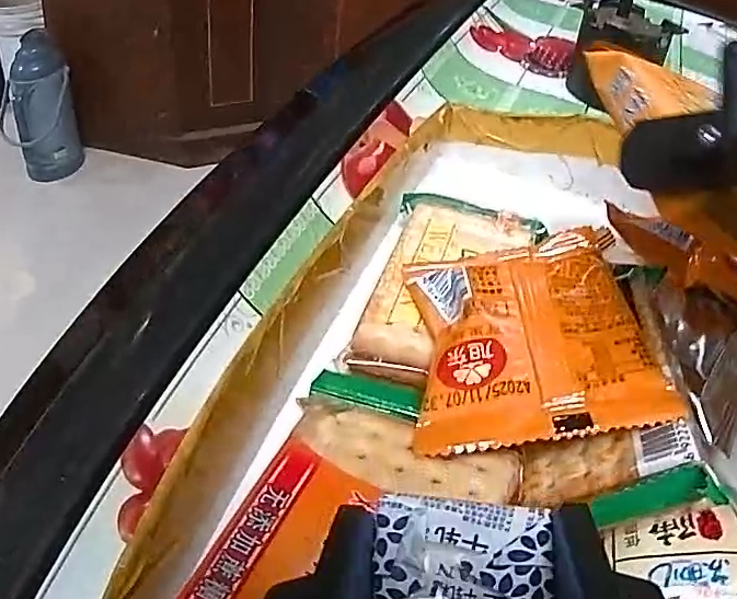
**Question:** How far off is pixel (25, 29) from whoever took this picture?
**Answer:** 154.6 cm.

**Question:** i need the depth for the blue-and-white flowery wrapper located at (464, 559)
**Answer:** 11.1 cm.

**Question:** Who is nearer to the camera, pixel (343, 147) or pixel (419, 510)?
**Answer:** Pixel (419, 510).

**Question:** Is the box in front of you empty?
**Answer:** No, it holds wrapped snacks

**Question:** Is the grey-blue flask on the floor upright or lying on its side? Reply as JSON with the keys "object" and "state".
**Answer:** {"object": "grey-blue flask", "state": "upright"}

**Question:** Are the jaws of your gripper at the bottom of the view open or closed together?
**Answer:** Open, with the jaws apart

